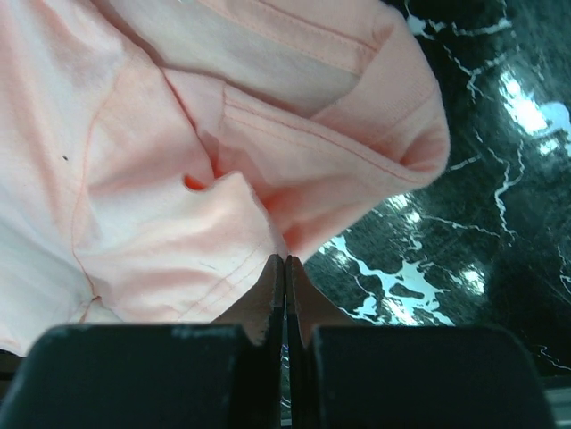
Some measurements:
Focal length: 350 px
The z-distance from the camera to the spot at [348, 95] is 13.0 cm.
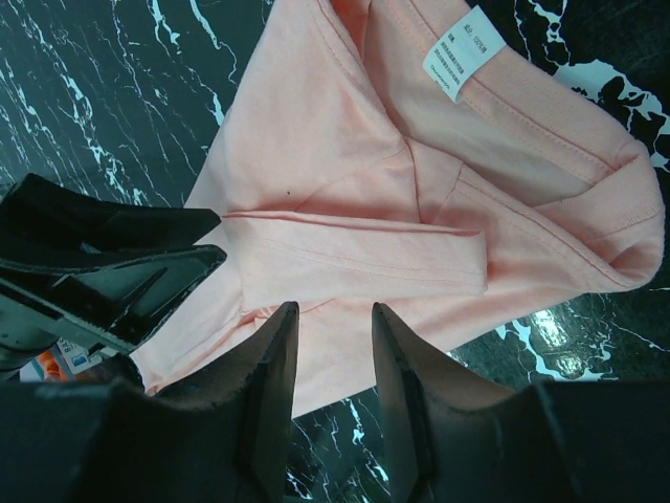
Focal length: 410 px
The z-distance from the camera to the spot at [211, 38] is 28.5 cm.
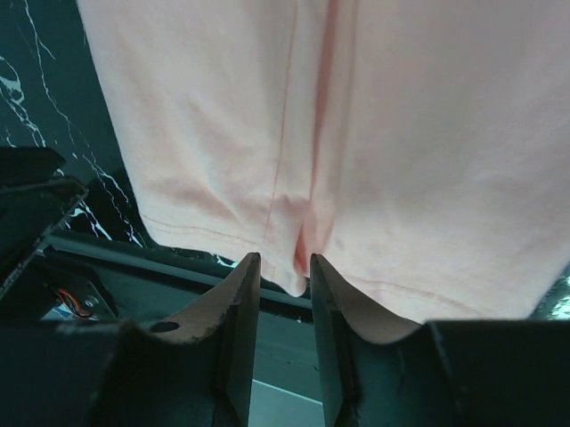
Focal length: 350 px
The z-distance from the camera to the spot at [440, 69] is 12.4 cm.
